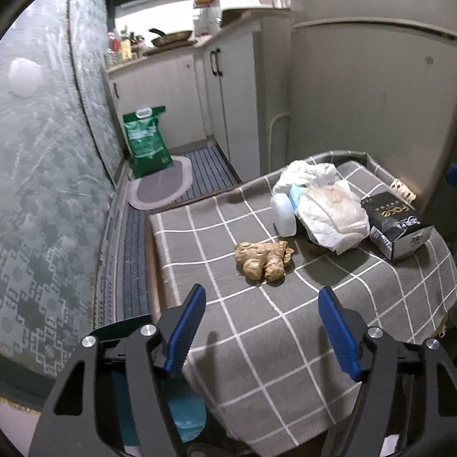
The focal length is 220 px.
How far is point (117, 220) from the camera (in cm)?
80.2
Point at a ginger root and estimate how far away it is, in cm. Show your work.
Pixel: (254, 257)
Edges: (237, 262), (290, 260)
Apparent size = √((290 − 237)² + (262 − 260)²) = 53 px
Actual size ≈ 4.3 cm
Distance from the camera = focal length × actual size ÷ apparent size = 220 × 4.3 ÷ 53 = 17.8 cm
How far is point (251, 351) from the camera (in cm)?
11.8
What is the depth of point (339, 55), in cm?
24.9
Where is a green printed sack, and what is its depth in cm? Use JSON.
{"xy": [149, 151], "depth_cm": 109.9}
